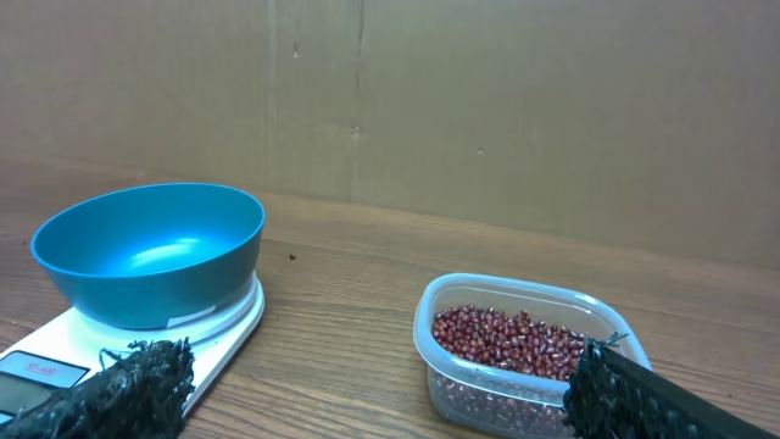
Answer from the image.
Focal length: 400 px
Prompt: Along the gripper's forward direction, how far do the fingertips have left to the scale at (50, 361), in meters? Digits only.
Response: 0.144

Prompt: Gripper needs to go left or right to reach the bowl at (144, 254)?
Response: left

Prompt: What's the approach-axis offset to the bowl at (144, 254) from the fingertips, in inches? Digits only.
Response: 10.0

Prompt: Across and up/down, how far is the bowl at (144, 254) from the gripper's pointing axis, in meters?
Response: left 0.233 and down 0.116

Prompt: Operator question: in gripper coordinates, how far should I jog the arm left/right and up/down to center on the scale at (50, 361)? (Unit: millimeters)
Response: left 247 and down 144

